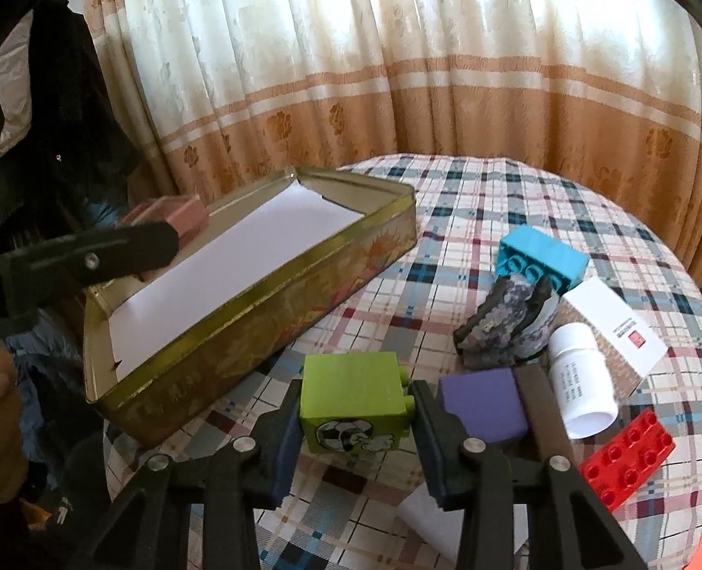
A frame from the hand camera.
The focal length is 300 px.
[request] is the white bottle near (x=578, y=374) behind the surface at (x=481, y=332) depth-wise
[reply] no
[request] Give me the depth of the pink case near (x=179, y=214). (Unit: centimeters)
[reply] roughly 10.6 cm
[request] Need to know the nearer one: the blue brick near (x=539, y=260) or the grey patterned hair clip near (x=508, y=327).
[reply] the grey patterned hair clip
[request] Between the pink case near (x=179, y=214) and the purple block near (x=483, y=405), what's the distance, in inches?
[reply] roughly 6.2 in
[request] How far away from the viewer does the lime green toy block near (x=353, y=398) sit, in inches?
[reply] roughly 4.0 in
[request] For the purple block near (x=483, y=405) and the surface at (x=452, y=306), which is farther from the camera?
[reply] the surface at (x=452, y=306)
